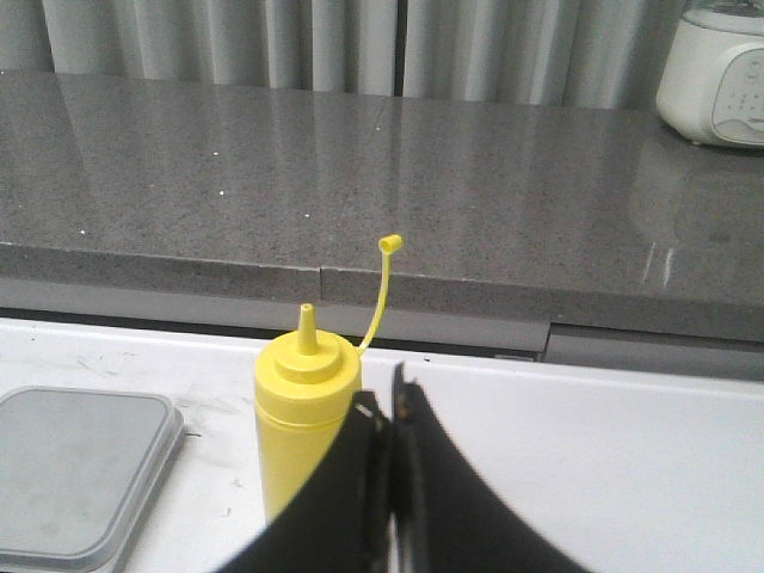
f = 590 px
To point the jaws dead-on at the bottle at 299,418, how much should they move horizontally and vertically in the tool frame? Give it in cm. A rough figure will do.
left by 5, then down by 11
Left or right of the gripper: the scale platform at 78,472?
left
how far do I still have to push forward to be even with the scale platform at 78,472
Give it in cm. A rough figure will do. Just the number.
24
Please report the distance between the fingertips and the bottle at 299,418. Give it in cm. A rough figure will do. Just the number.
21
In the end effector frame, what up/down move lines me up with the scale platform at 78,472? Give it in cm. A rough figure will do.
down by 20
